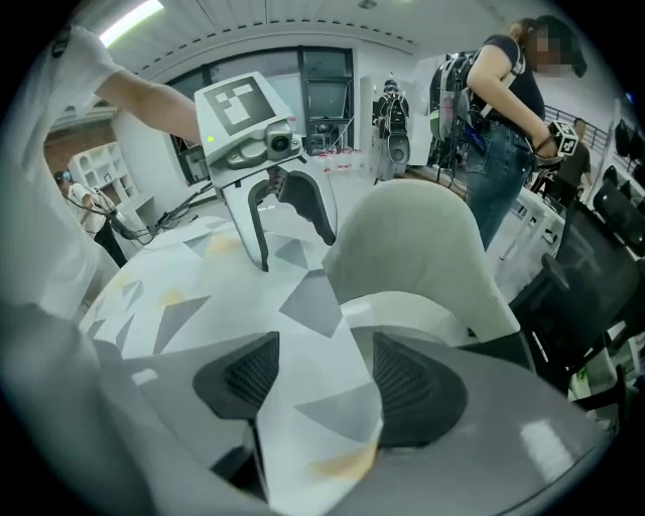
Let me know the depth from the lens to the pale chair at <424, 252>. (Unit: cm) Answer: Approximately 30.3 centimetres.
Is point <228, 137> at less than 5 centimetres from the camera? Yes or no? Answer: No.
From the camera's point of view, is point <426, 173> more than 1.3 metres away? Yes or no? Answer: Yes.
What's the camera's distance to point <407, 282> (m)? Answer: Approximately 0.364 metres.
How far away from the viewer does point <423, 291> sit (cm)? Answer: Approximately 35.8 centimetres.
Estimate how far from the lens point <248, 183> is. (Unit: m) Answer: Approximately 0.136 metres.
